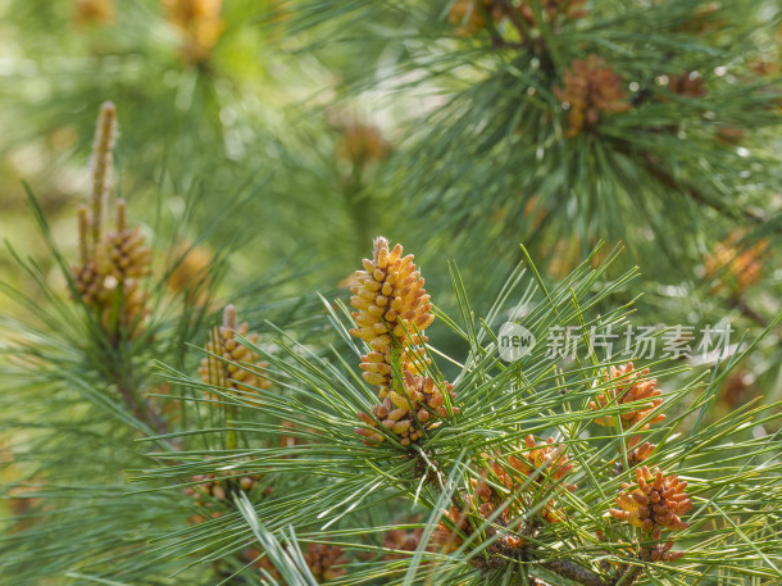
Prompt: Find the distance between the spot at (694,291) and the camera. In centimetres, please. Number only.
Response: 57.2

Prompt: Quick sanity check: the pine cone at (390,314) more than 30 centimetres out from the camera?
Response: yes

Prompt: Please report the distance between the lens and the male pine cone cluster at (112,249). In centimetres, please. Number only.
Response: 48.9

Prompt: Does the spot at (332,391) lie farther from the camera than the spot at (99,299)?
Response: no

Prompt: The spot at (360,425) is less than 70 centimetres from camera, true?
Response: yes

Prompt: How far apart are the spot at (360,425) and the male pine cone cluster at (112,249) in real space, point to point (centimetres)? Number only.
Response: 14.4

